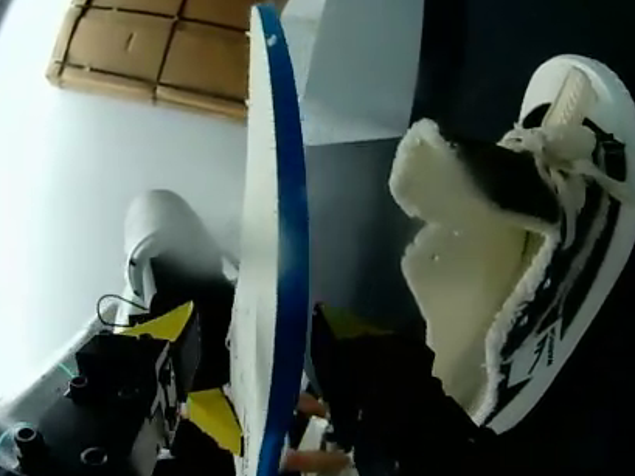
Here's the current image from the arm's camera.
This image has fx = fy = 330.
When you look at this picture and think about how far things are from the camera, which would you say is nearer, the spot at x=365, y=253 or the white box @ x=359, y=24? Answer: the white box @ x=359, y=24
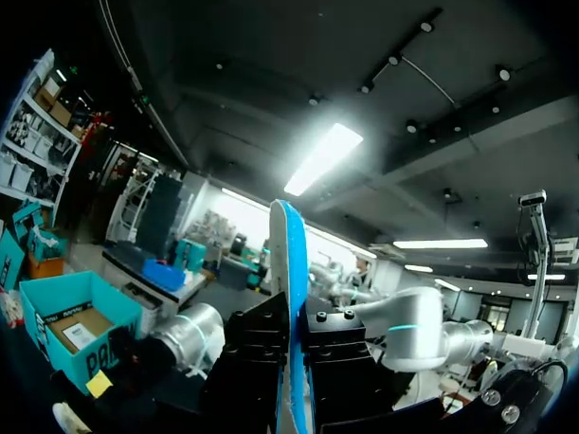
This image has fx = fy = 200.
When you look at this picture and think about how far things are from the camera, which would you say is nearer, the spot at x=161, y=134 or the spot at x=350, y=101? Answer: the spot at x=350, y=101
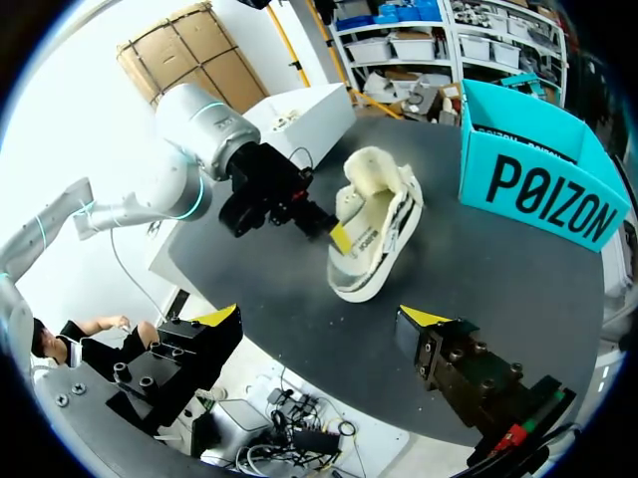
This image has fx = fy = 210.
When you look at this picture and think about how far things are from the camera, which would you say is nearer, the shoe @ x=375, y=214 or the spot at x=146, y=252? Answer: the shoe @ x=375, y=214
